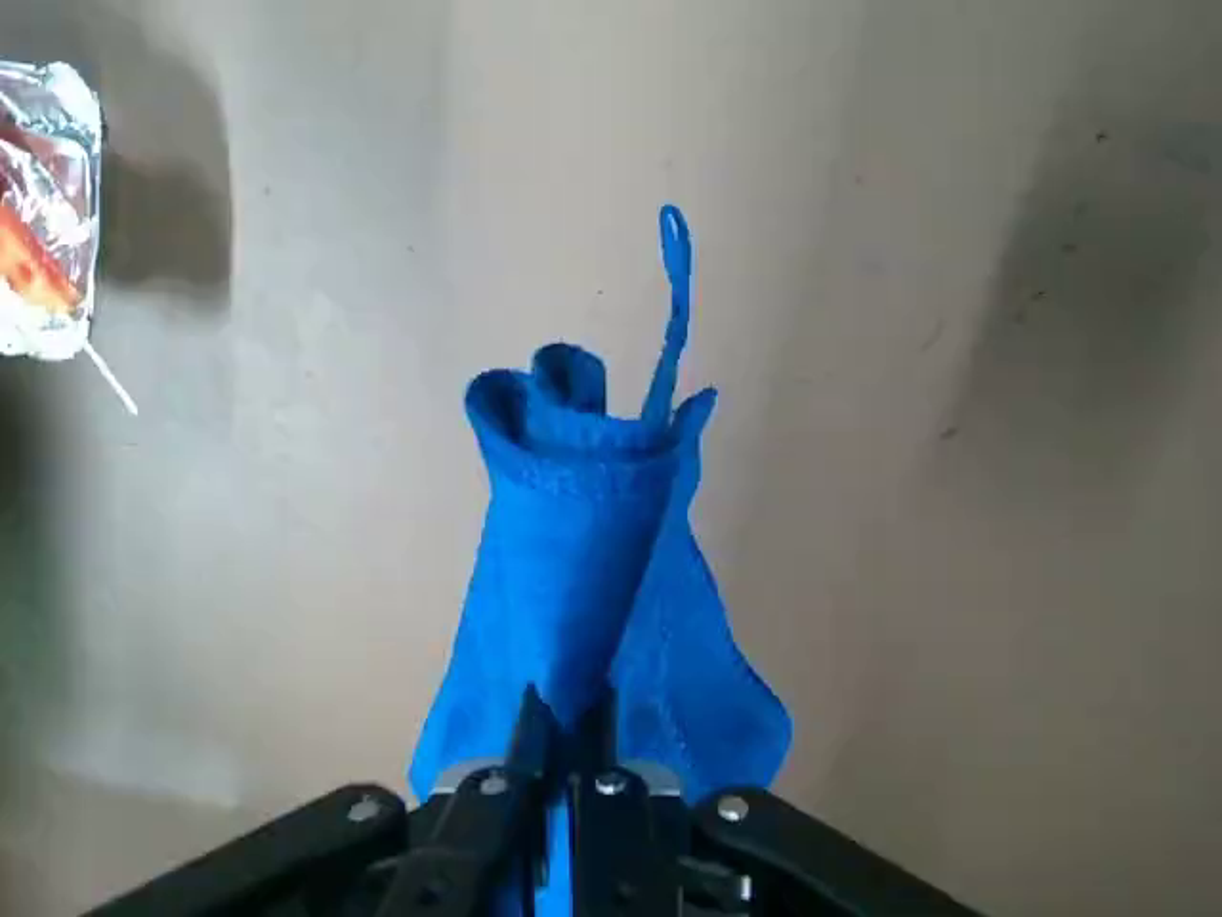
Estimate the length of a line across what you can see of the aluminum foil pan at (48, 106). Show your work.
Real size ~ 17.4 cm
Edges: (51, 63), (51, 360)
Size in pixels = 360 - 63 = 297 px
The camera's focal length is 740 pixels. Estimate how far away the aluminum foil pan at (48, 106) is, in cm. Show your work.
Depth = focal length * real size / size in pixels = 740 * 17.4 / 297 = 43.4 cm
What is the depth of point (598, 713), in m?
0.138
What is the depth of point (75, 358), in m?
0.493
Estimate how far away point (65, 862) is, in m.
0.652
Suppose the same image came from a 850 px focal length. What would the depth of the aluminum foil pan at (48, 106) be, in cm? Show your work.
Depth = focal length * real size / size in pixels = 850 * 17.4 / 297 = 49.8 cm
